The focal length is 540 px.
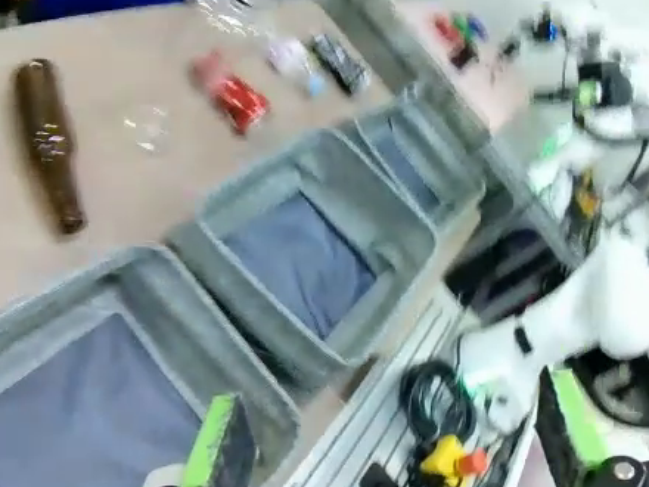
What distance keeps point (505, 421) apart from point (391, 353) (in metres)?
0.282

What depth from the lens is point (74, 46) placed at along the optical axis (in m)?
0.598

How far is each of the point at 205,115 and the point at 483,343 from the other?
64.0 cm

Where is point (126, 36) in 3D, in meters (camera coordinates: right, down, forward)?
(-0.277, -0.284, 0.668)

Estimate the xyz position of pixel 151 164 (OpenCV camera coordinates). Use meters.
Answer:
(-0.201, -0.091, 0.594)

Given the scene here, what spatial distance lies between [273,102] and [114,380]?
0.517 metres

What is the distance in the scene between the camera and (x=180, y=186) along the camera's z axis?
609mm

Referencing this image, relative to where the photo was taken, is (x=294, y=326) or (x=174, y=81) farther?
(x=174, y=81)

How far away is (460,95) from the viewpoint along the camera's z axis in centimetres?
175.4

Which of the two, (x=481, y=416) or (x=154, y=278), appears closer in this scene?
(x=154, y=278)

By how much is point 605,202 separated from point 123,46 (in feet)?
7.043

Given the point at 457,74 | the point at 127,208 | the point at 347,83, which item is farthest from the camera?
the point at 457,74

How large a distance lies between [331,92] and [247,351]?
2.047 ft

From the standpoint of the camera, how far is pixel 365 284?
2.365 ft

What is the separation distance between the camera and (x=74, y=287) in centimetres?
39.5

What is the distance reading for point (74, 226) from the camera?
18.19 inches

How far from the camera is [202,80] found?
0.725 metres

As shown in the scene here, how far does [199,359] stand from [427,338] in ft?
1.977

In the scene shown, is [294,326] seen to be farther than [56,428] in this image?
Yes

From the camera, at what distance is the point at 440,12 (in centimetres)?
211.4

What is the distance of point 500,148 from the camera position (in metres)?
1.767

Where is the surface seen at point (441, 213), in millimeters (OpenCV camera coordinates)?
(215, -56, 970)

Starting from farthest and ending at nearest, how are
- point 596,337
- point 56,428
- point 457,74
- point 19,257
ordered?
point 457,74, point 596,337, point 19,257, point 56,428
